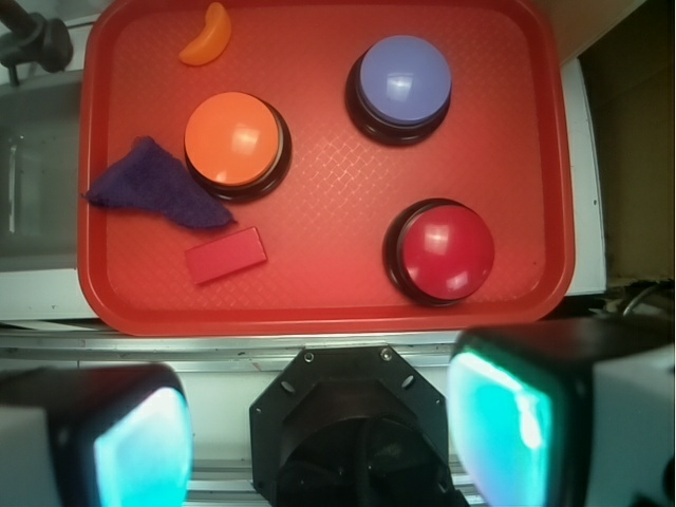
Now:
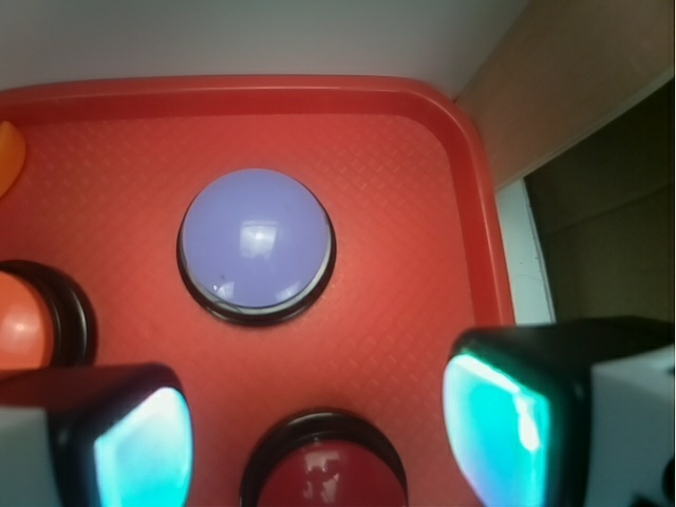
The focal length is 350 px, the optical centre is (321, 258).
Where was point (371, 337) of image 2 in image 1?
[468, 160]
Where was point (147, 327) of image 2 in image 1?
[324, 144]
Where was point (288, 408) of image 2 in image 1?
[414, 200]
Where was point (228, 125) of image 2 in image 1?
[372, 11]
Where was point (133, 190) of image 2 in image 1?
[310, 55]
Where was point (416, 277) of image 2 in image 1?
[501, 123]
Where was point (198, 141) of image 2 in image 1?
[351, 22]
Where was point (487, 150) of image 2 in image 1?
[556, 37]
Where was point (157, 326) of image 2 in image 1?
[331, 144]
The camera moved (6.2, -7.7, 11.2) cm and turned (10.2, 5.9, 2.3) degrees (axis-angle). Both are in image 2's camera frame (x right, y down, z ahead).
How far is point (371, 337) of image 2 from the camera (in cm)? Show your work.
Same point in image 1: (468, 160)
Lens distortion: small
Without the rotation = (468, 160) rotated by (-10.2, -5.9, -2.3) degrees = (421, 222)
Shift in y = 222 - 337 = -115 px
Pixels from centre = 222 - 258 = -36 px
Depth = (focal length * move down - pixels from centre * move ahead) / shift = (350 * (-7.7) - (-36) * 11.2) / (-115) = (-2695 - (-403.2)) / (-115) = -2291.8 / (-115) = 19.9 cm
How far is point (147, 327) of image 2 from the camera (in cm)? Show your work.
Same point in image 1: (324, 144)
Lens distortion: small
Without the rotation = (324, 144) rotated by (-10.2, -5.9, -2.3) degrees = (285, 210)
Shift in x = 285 - 147 = 138 px
Pixels from centre = 285 - 321 = -36 px
Depth = (focal length * move right - pixels from centre * move ahead) / shift = (350 * 6.2 - (-36) * 11.2) / 138 = (2170 - (-403.2)) / 138 = 2573.2 / 138 = 18.6 cm
